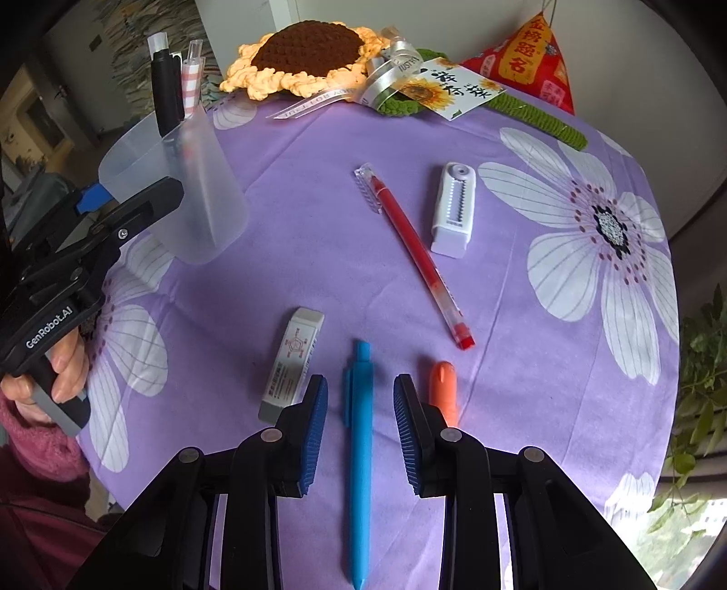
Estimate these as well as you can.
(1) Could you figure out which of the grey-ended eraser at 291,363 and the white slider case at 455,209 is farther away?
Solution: the white slider case
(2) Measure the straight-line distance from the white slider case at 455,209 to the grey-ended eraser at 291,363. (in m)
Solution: 0.13 m
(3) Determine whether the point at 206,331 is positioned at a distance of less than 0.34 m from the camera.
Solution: yes
